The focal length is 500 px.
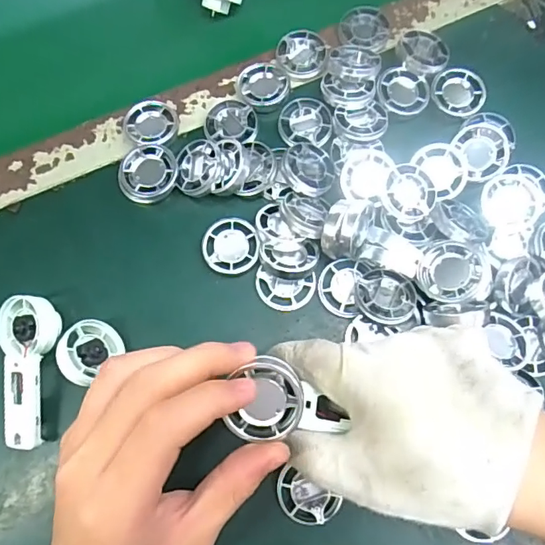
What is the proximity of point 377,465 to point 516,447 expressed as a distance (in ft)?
0.190

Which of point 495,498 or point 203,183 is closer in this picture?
point 495,498

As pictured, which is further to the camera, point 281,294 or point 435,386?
point 281,294

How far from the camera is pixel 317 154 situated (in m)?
0.354

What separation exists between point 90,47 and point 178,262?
7.84 inches

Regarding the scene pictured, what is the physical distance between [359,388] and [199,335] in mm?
146

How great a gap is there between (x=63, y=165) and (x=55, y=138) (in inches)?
0.93

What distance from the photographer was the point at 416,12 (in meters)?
0.400

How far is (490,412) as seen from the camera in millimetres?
215

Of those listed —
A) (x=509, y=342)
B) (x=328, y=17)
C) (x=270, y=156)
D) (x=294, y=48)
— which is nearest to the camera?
(x=509, y=342)

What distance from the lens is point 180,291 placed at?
13.46 inches

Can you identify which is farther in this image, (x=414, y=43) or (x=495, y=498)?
(x=414, y=43)

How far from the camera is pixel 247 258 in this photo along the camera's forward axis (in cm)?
34.0

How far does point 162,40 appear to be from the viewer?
411 mm

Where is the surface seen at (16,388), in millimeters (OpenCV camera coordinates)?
(-158, 72, 311)

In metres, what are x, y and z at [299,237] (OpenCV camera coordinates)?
(0.018, -0.023, 0.335)

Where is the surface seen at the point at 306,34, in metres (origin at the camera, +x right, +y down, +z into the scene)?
(0.026, -0.182, 0.386)

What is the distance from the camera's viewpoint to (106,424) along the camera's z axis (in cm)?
21.0

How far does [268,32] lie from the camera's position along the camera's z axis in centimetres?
42.9

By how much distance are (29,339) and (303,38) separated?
291mm

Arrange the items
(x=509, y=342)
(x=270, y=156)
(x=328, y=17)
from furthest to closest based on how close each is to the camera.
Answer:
(x=328, y=17) → (x=270, y=156) → (x=509, y=342)

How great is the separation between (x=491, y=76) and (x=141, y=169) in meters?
0.278

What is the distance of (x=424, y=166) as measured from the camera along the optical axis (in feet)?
1.138
